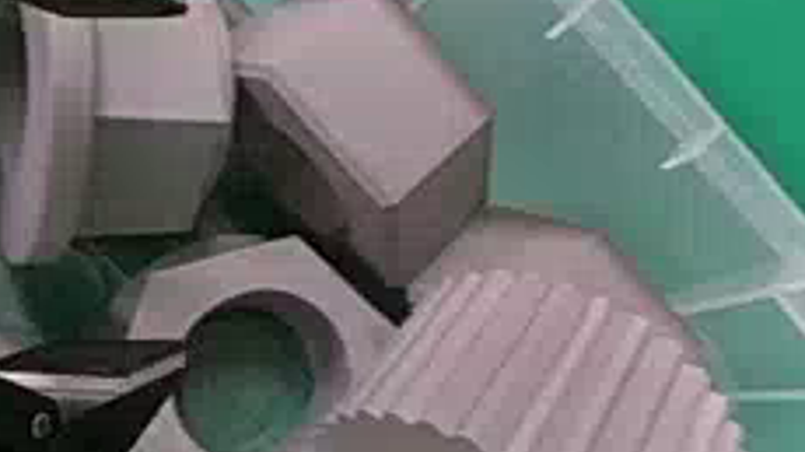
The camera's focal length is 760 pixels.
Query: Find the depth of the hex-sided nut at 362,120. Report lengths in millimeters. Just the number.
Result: 211
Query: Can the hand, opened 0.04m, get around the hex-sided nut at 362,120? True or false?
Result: false
